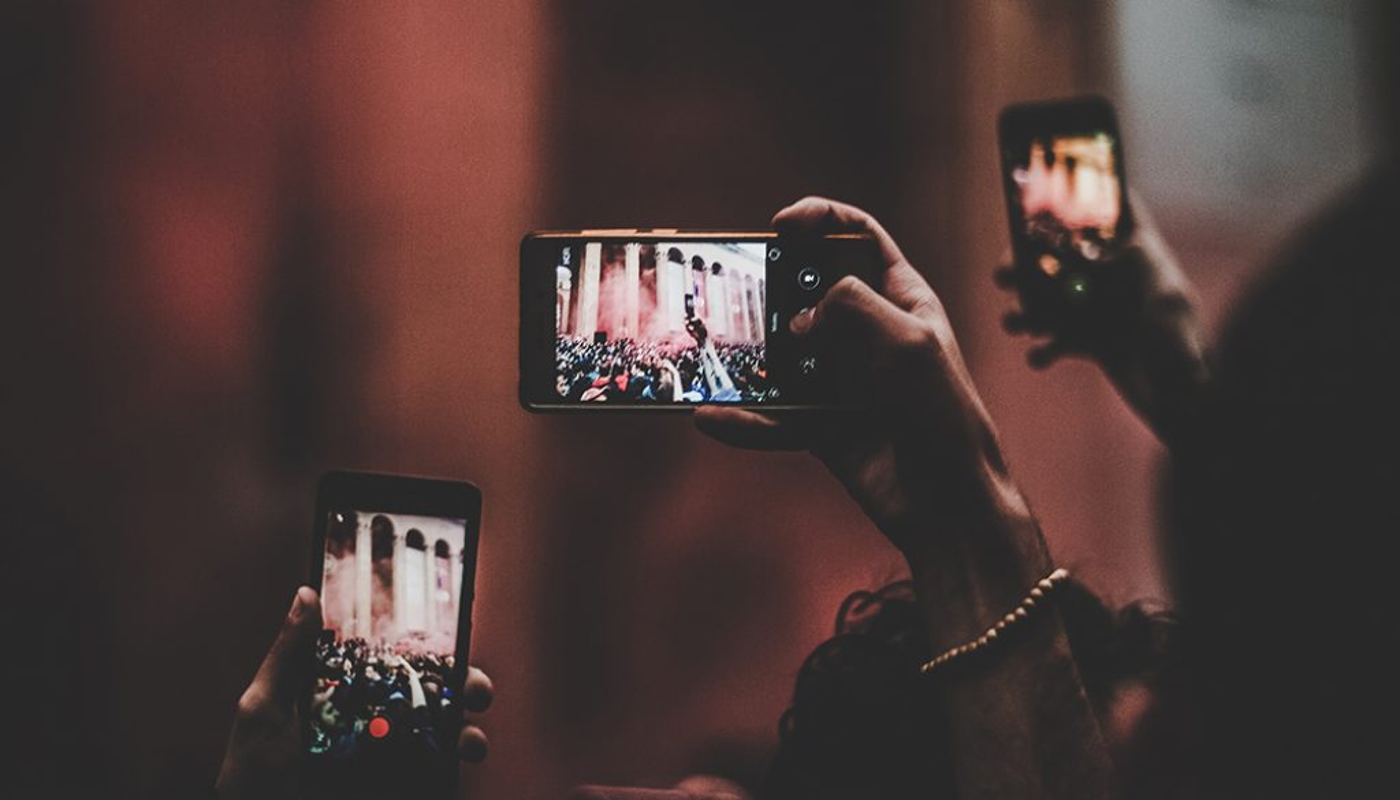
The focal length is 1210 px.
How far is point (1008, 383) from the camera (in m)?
0.661
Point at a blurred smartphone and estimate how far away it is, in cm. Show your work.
Location: (680, 317)
Edge pixels: (522, 326), (875, 278)
Size in the image = √((875 − 522)² + (326 − 278)²) = 356 px
Physical size ≈ 15.7 cm
Distance = focal length × physical size ÷ size in the image = 1210 × 15.7 ÷ 356 = 53.4 cm
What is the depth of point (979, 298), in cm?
65.4
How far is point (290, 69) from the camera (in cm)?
64.9
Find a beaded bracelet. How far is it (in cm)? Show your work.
Location: (1001, 622)
Edge pixels: (926, 674), (1068, 572)
Size in the image = √((1068 − 926)² + (674 − 572)²) = 175 px
Physical size ≈ 6.7 cm
Distance = focal length × physical size ÷ size in the image = 1210 × 6.7 ÷ 175 = 46.3 cm
